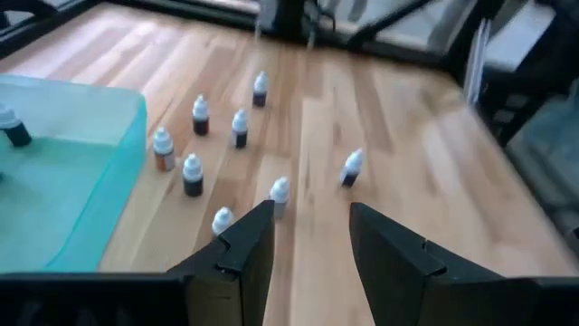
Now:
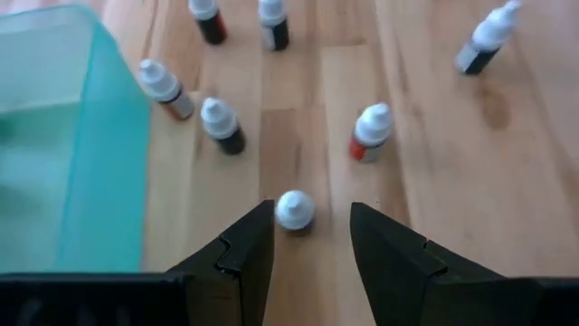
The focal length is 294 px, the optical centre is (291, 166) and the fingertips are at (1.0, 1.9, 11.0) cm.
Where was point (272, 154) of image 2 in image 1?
[217, 203]
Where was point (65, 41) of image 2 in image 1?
[119, 110]
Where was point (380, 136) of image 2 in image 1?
[283, 196]
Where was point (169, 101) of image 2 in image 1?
[163, 155]
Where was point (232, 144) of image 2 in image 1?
[195, 188]
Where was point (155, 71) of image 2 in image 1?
[163, 135]
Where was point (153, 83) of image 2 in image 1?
[158, 141]
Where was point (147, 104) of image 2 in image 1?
[144, 156]
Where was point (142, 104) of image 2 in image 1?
[142, 154]
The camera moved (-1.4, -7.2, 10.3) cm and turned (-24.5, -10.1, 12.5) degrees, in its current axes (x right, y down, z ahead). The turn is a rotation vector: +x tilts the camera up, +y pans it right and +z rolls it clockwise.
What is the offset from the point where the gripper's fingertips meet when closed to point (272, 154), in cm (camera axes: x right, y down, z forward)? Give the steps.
Match in image 1: (217, 203)
Lens distortion: small
Corrected for the turn = (217, 203) rotated by (24.5, 10.1, -12.5) degrees = (265, 86)
Shift in y = 86 - 154 = -68 px
Pixels from centre = 86 - 166 = -80 px
Depth = (focal length × move down - pixels from centre × move ahead) / shift = (294 × (-7.2) - (-80) × 10.3) / (-68) = (-2116.8 - (-824)) / (-68) = -1292.8 / (-68) = 19.0 cm
Right of the camera = (x - centre x) × depth / focal length = (272 - 291) × 19.0 / 294 = -1.2 cm
Down from the camera = (y - centre y) × depth / focal length = (154 - 166) × 19.0 / 294 = -0.8 cm
From the fingertips = (right, down, depth) - fingertips = (-1.2, -0.8, 19.0) - (1.0, 1.9, 11.0) = (-2.2, -2.7, 8.0) cm
Between the fingers? no
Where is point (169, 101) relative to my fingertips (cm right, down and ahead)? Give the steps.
Match in image 1: (163, 155)
Lens distortion: small
Corrected for the turn = (163, 155) rotated by (24.5, 10.1, -12.5) degrees = (199, 49)
Shift in y = 49 - 101 = -52 px
Pixels from centre = 49 - 166 = -117 px
Depth = (focal length × move down - pixels from centre × move ahead) / shift = (294 × (-7.2) - (-117) × 10.3) / (-52) = (-2116.8 - (-1205.1)) / (-52) = -911.7 / (-52) = 17.5 cm
Right of the camera = (x - centre x) × depth / focal length = (169 - 291) × 17.5 / 294 = -7.3 cm
Down from the camera = (y - centre y) × depth / focal length = (101 - 166) × 17.5 / 294 = -3.9 cm
From the fingertips = (right, down, depth) - fingertips = (-7.3, -3.9, 17.5) - (1.0, 1.9, 11.0) = (-8.3, -5.8, 6.5) cm
Between the fingers? no
